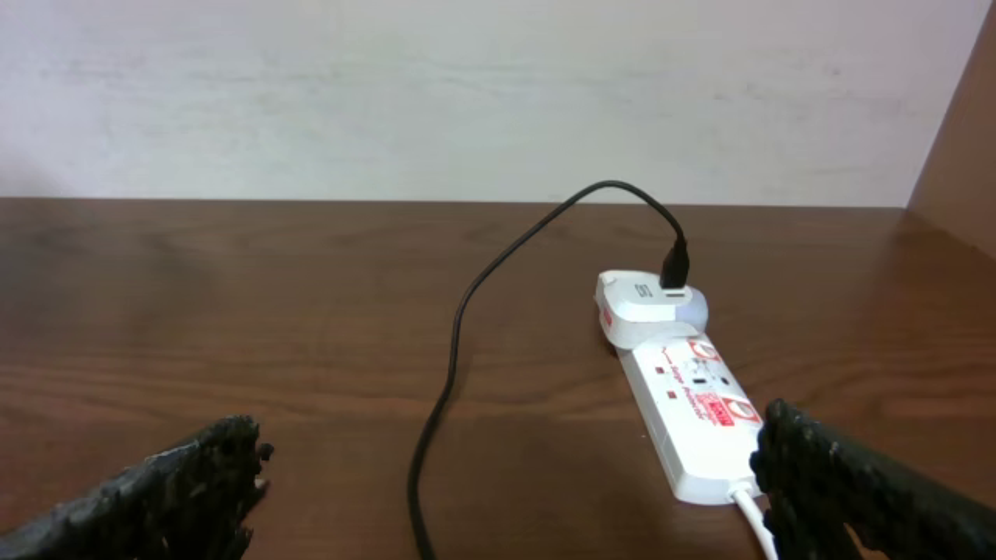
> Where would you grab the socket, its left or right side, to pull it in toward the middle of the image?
Left
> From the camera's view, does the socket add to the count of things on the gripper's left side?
No
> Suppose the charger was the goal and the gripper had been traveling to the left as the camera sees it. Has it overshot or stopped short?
Overshot
